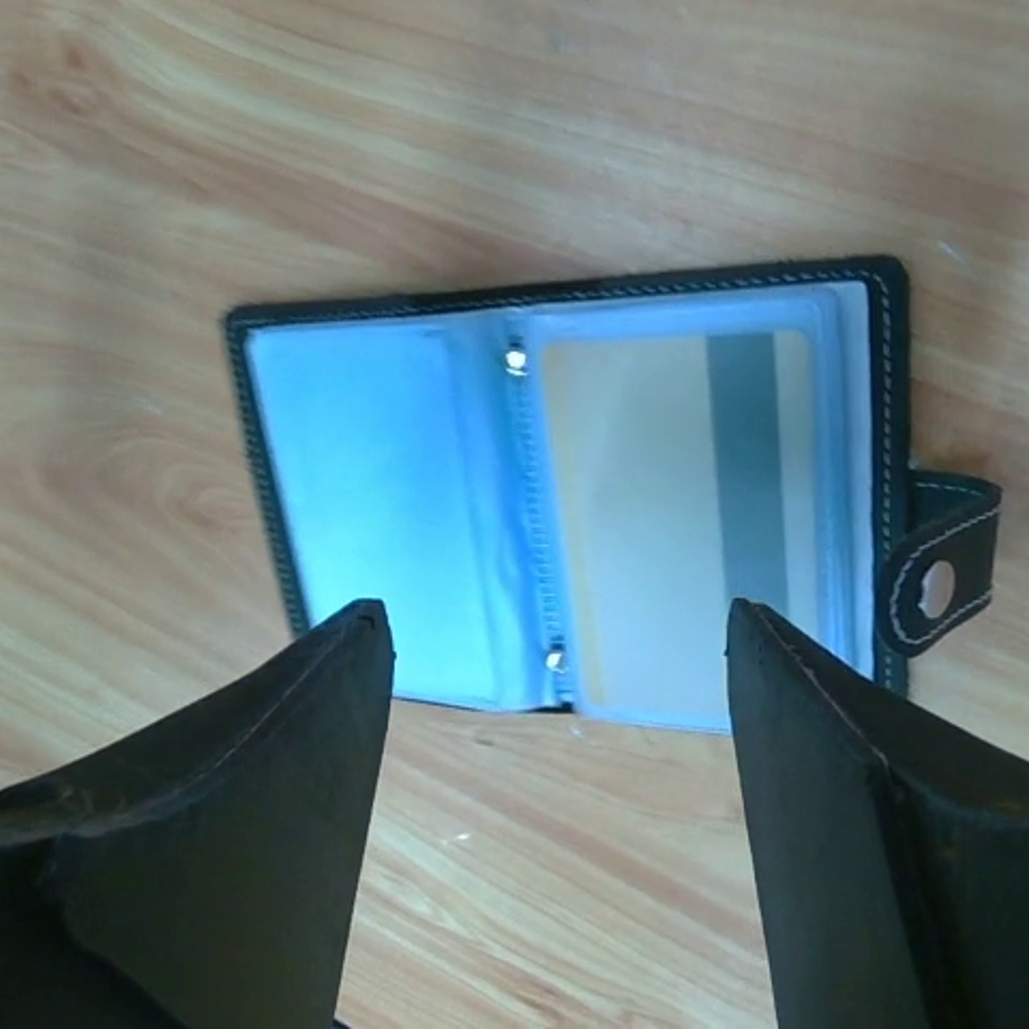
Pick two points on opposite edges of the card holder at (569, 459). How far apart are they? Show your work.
Physical size: about 16.6 cm
Opposite edges: (269, 535), (974, 479)
Apparent size = sqrt((974 - 269)^2 + (535 - 479)^2) = 707 px
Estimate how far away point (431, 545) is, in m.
0.217
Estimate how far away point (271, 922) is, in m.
0.088
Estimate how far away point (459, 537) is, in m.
0.213
